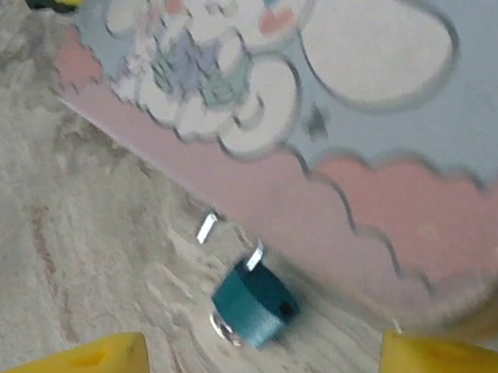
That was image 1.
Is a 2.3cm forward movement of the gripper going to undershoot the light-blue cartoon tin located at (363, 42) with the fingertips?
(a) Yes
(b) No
(b)
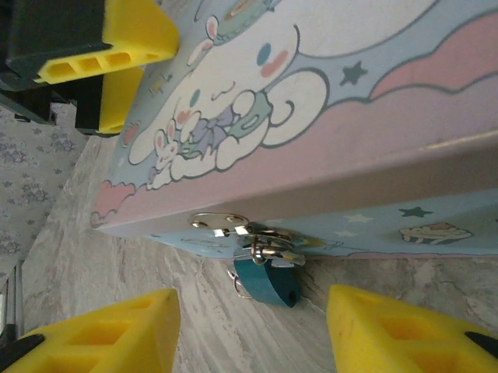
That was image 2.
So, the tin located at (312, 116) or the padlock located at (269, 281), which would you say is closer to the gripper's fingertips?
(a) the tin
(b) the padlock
(b)
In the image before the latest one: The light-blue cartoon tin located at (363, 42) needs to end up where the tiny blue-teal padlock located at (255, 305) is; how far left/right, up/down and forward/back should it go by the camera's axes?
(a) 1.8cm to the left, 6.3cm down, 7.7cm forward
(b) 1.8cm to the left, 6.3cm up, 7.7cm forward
(a)
